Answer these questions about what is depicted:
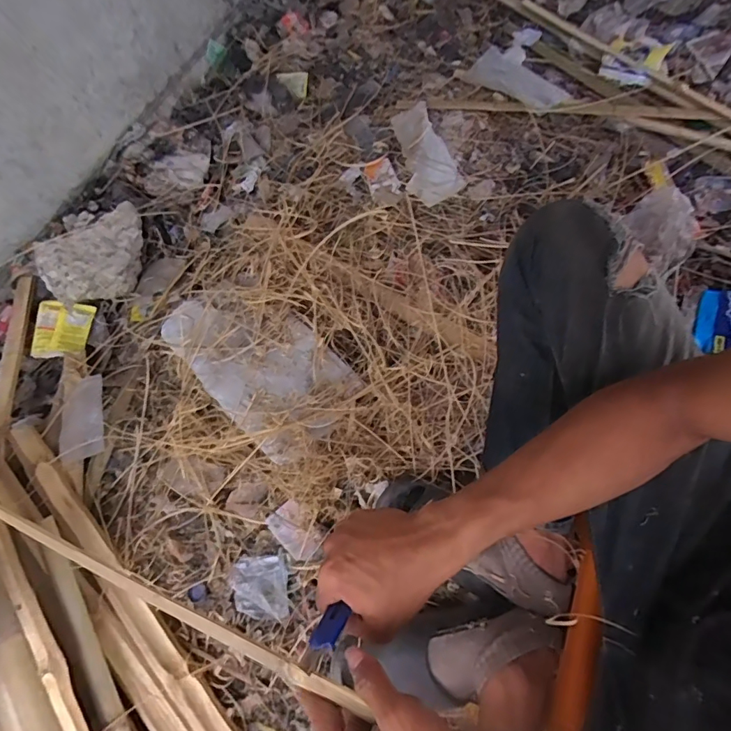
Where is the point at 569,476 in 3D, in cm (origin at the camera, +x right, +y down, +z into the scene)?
(16.9, 9.2, 37.4)

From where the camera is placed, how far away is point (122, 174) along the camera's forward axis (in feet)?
3.37

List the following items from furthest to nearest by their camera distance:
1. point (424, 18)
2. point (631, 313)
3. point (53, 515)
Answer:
1. point (424, 18)
2. point (53, 515)
3. point (631, 313)

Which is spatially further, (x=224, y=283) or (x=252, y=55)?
(x=252, y=55)

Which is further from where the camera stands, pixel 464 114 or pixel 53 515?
pixel 464 114

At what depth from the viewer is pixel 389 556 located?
36.3 cm

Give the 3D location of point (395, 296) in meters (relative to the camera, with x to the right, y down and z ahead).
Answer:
(0.053, -0.125, 0.810)

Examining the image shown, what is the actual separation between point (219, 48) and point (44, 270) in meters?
0.77

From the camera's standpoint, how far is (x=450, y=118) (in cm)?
101.5

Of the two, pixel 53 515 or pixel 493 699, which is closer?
pixel 493 699

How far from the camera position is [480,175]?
960mm

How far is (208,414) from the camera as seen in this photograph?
795 millimetres

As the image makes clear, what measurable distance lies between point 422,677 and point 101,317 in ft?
2.90

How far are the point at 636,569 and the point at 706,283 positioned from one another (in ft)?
2.02

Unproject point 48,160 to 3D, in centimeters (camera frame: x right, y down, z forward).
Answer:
(-66.7, -43.1, 94.8)

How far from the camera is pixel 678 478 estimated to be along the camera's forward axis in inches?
17.39

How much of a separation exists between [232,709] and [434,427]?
503mm

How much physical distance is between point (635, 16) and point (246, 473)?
133.4cm

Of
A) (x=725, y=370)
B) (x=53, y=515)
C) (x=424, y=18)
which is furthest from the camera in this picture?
(x=424, y=18)

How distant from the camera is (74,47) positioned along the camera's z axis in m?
0.90

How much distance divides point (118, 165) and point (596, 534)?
3.843ft

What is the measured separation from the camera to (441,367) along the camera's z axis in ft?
2.48

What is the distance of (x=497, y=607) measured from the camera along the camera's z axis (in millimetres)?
655
